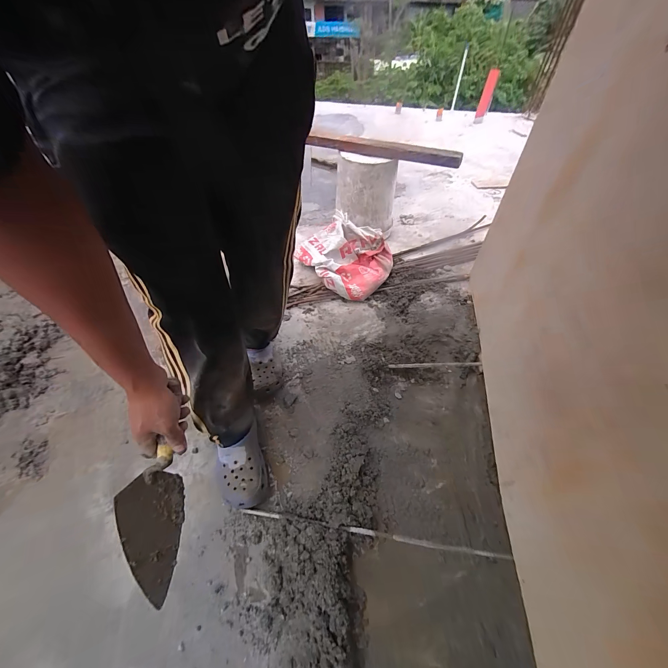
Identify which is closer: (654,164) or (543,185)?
(654,164)

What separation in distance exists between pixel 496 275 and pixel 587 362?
0.45m

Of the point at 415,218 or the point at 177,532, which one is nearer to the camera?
the point at 177,532

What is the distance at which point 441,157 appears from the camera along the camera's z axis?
1.12 meters

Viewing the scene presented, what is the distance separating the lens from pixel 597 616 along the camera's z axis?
0.39 meters

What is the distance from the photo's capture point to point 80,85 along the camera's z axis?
0.32 meters

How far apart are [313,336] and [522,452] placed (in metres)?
0.70

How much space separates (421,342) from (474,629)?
2.386ft

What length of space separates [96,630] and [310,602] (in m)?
0.42

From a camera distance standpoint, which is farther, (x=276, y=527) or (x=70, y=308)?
(x=276, y=527)

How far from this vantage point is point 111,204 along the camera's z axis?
40.1 cm

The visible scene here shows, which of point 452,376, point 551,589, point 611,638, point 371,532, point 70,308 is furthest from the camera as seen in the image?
point 452,376

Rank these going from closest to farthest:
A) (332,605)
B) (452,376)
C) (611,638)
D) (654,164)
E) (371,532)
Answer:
(611,638) < (654,164) < (332,605) < (371,532) < (452,376)

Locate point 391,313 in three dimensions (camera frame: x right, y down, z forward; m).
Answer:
(0.222, -0.079, 1.132)

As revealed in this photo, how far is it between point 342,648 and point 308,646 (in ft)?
0.23

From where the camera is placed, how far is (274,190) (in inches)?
19.87

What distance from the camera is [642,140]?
434 mm

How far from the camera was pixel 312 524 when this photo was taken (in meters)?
0.66

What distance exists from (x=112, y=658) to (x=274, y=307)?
2.446 feet

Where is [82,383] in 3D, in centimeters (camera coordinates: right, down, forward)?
(-77.8, 15.2, 90.5)

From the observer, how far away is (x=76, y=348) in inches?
38.75

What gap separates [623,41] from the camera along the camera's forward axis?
489mm

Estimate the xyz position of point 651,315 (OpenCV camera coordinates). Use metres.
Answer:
(0.422, -0.025, 0.389)
